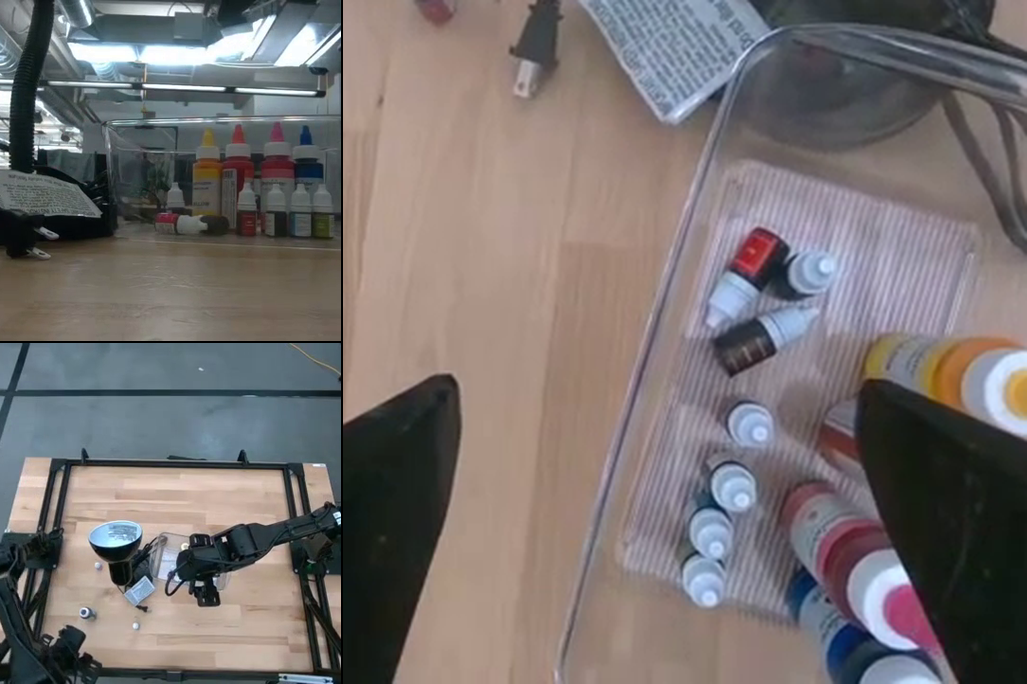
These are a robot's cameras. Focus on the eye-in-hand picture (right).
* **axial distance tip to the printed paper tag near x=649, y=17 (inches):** 8.4
